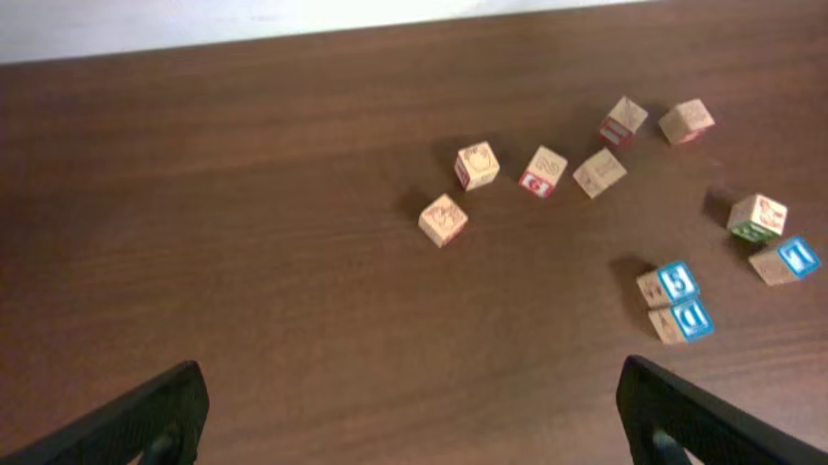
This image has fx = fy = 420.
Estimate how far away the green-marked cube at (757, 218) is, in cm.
40.2
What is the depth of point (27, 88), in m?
0.41
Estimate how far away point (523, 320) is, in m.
0.37
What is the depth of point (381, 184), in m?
0.41
